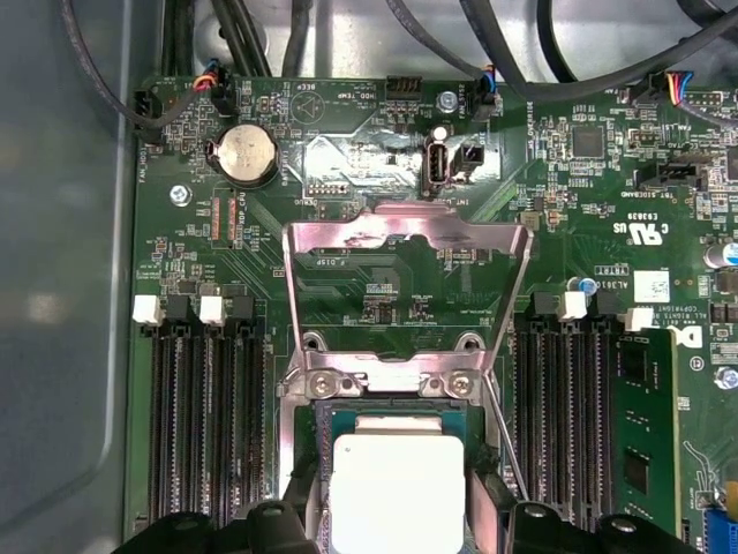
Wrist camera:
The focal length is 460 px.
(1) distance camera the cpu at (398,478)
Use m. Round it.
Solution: 0.14 m
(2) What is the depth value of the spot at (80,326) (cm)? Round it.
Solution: 14 cm
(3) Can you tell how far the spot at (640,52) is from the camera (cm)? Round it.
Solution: 19 cm
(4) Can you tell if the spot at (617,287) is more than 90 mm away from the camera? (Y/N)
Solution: Y
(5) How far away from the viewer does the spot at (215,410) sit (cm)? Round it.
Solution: 16 cm
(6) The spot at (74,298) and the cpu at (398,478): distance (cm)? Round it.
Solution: 11 cm
